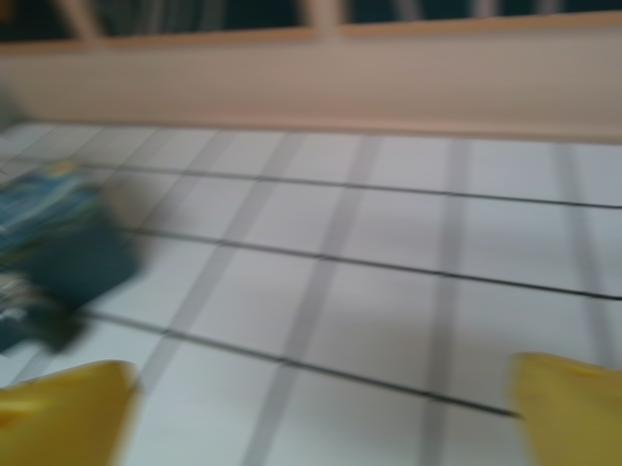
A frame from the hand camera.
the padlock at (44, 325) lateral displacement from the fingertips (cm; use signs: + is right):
-21.1
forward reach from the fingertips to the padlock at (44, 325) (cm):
16.7
